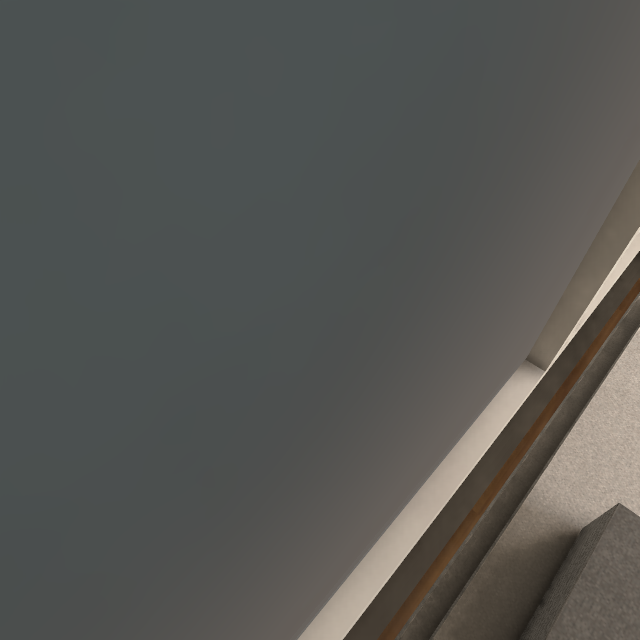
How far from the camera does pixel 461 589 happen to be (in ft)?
2.182

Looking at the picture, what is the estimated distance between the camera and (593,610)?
51.9cm

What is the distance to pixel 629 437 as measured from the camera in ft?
2.508

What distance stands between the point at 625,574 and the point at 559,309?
32.6 centimetres

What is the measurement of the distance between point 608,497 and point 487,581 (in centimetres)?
23.5

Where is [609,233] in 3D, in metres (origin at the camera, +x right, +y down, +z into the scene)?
(0.331, -0.099, 0.535)

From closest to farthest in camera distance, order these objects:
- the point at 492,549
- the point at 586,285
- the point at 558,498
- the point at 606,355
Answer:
the point at 586,285 → the point at 492,549 → the point at 558,498 → the point at 606,355

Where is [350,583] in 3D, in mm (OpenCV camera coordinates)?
(36, 309, 548)

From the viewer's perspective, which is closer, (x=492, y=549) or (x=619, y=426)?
(x=492, y=549)

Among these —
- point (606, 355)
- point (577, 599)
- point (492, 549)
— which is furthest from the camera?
point (606, 355)

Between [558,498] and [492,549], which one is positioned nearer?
[492,549]

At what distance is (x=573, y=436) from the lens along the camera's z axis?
76.7cm

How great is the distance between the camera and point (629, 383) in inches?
32.64

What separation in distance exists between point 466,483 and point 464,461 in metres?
0.675

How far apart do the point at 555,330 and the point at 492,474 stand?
72.1 cm

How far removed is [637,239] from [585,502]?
0.535m

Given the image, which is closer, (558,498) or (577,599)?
(577,599)

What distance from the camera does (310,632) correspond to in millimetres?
518

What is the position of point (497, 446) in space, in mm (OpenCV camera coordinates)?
(495, 353, 1306)

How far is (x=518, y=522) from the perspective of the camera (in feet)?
2.242

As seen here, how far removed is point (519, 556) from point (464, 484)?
603 millimetres

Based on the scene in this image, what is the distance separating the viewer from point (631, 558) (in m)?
0.552

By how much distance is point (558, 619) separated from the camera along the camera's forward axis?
1.687 ft
